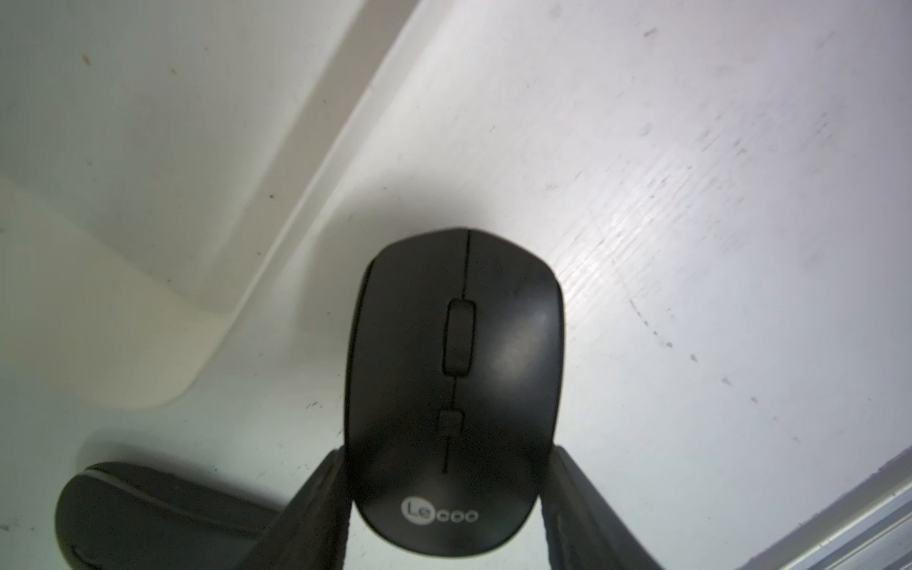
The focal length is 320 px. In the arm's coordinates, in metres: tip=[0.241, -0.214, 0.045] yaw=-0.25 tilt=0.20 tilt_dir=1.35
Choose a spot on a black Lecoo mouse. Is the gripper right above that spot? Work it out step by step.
Black Lecoo mouse: pixel (456, 385)
Going straight down, the gripper lands at: (452, 461)
Gap right in the picture ≈ 0.002 m
Gap up in the picture ≈ 0.026 m
Picture right, in the arm's axes = (cos(yaw), sin(yaw)) = (cos(-0.25), sin(-0.25)) = (0.969, -0.247)
Picture up, in the arm's axes = (-sin(yaw), cos(yaw)) = (0.247, 0.969)
Move = gap right × picture right + gap up × picture up = 0.002 × (0.969, -0.247) + 0.026 × (0.247, 0.969) = (0.008, 0.025) m
Target = tip + move = (0.241, -0.214) + (0.008, 0.025) = (0.249, -0.189) m
Distance to move = √(0.008² + 0.025²) = 0.026 m
Lined up (within 0.02 m)? 0.026 ≥ 0.02, so no
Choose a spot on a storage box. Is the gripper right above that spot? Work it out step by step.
Storage box: pixel (113, 346)
Going straight down, the gripper lands at: (452, 461)
Gap right in the picture ≈ -0.134 m
Gap up in the picture ≈ 0.019 m
Picture right, in the arm's axes = (cos(yaw), sin(yaw)) = (cos(-0.25), sin(-0.25)) = (0.969, -0.247)
Picture up, in the arm's axes = (-sin(yaw), cos(yaw)) = (0.247, 0.969)
Move = gap right × picture right + gap up × picture up = -0.134 × (0.969, -0.247) + 0.019 × (0.247, 0.969) = (-0.125, 0.052) m
Target = tip + move = (0.241, -0.214) + (-0.125, 0.052) = (0.116, -0.162) m
Distance to move = √((-0.125)² + 0.052²) = 0.135 m
Lined up (within 0.02 m)? 0.135 ≥ 0.02, so no
